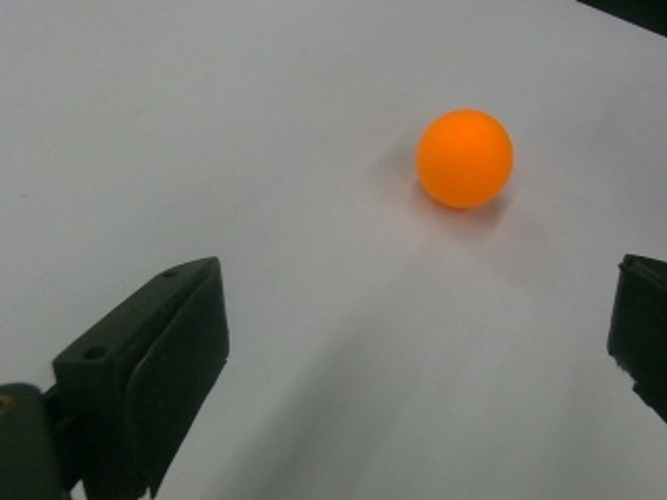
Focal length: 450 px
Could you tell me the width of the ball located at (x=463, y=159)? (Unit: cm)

3.8 cm.

